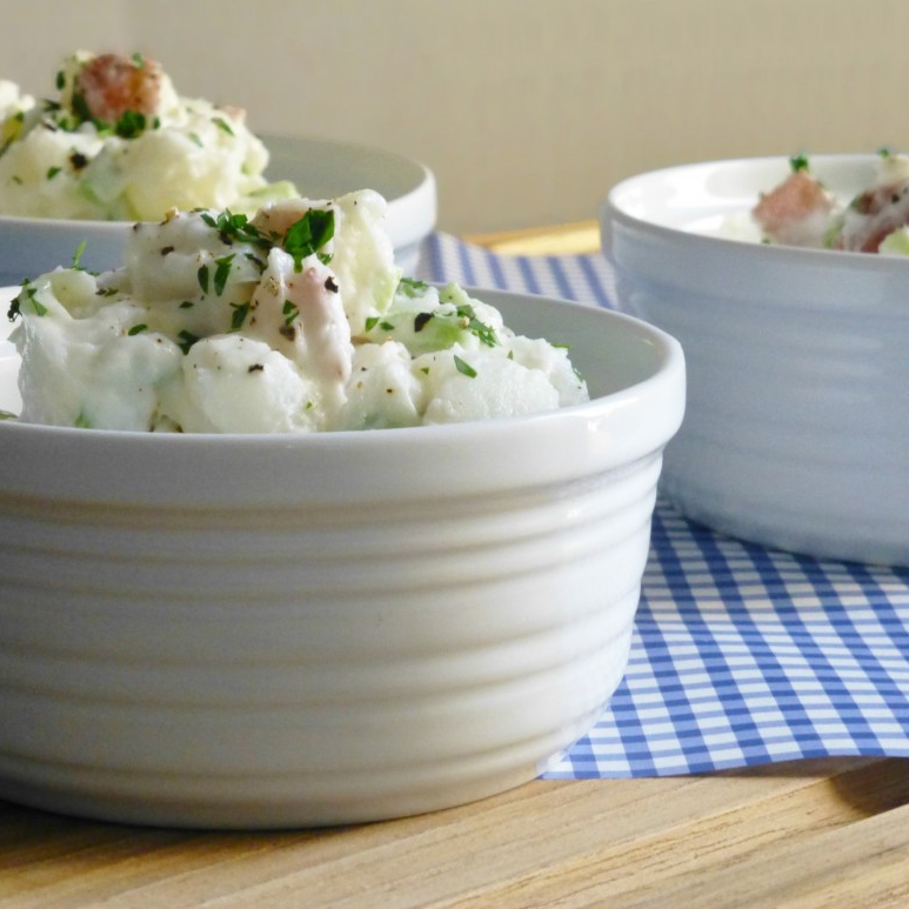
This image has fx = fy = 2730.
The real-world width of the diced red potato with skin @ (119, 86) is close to 1.8cm.
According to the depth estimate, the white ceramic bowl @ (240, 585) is 35.5cm from the camera.
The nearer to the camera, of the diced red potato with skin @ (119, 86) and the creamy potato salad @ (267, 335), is the creamy potato salad.
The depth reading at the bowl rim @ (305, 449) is 34.9cm.
